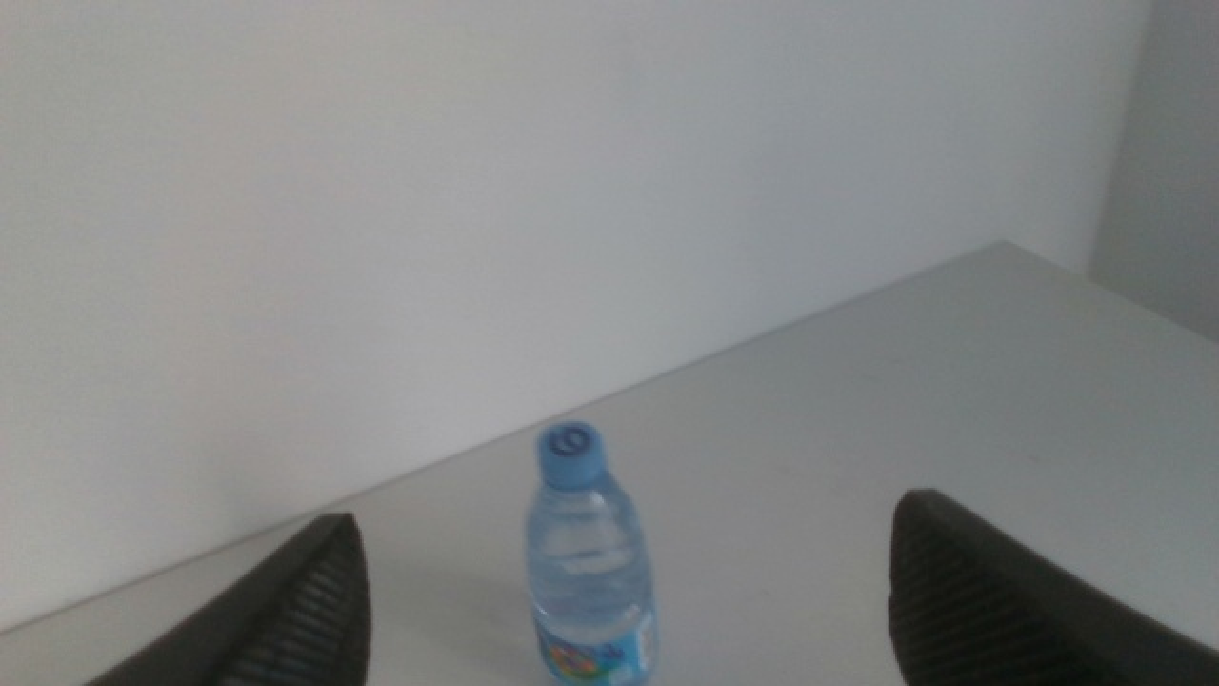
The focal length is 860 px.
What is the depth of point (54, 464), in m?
0.49
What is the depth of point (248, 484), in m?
0.56
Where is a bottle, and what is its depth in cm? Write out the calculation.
Location: (593, 570)
Edge pixels: (526, 561), (647, 549)
Apparent span = sqrt((647 - 526)^2 + (561 - 549)^2) = 122 px
Physical span ≈ 6.0 cm
Distance = focal length * physical span / apparent span = 860 * 6.0 / 122 = 42.3 cm
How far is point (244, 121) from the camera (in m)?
0.45
